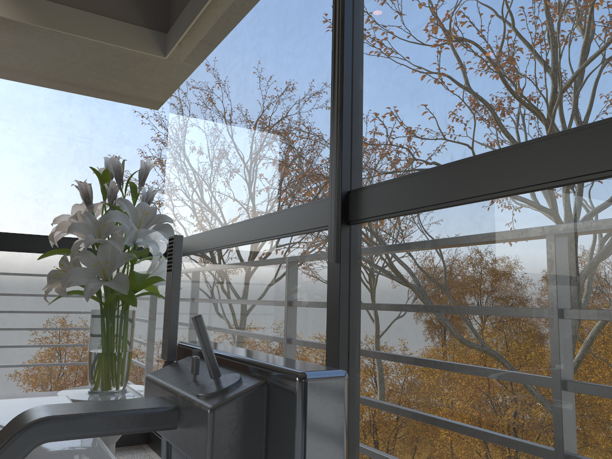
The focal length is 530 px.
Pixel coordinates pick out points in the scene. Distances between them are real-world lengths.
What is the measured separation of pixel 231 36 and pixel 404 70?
1.86 metres

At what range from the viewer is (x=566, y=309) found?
142 inches

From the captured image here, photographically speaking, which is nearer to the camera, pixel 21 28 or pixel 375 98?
pixel 375 98

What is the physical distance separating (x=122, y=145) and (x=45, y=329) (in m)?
3.59

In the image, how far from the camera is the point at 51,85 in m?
8.22

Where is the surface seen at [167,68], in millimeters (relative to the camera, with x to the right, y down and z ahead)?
(-2359, -2645, 8999)

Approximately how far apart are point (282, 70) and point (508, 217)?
1.94m

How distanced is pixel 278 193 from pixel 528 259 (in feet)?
55.4

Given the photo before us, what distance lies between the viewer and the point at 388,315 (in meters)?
2.79

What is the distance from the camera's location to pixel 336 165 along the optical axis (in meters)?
1.46

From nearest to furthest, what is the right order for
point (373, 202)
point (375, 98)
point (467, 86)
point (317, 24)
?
point (373, 202) < point (375, 98) < point (317, 24) < point (467, 86)

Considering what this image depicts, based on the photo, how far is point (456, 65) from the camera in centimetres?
280

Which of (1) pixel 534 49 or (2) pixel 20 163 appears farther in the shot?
(1) pixel 534 49

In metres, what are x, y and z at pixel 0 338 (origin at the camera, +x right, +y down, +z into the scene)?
(-2.54, 0.95, 4.41)

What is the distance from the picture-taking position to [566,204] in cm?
1142

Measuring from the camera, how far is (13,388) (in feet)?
14.6

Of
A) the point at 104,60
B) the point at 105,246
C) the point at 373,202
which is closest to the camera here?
the point at 373,202

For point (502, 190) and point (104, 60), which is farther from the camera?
point (104, 60)

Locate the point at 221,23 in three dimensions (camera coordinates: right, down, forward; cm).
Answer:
(-107, -254, 672)

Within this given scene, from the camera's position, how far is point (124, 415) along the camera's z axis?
0.58 meters

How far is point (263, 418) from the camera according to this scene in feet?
1.85

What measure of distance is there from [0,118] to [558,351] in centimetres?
504

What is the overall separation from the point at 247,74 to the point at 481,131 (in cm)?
208
